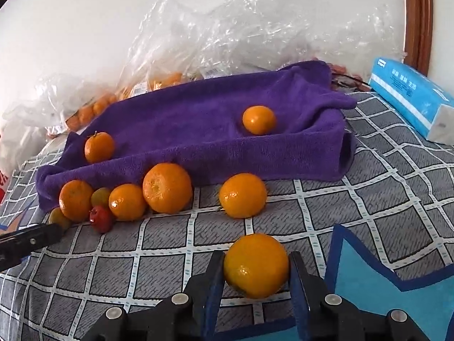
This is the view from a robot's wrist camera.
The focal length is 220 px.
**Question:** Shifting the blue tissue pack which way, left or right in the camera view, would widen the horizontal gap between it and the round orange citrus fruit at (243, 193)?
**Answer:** Right

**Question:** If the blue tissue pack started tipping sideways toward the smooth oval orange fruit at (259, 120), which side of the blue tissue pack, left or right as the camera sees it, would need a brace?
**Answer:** Left

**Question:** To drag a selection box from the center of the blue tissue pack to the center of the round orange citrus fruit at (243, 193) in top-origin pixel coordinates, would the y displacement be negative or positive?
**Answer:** Positive

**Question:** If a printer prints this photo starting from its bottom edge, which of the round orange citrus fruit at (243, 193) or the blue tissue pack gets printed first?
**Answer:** The round orange citrus fruit

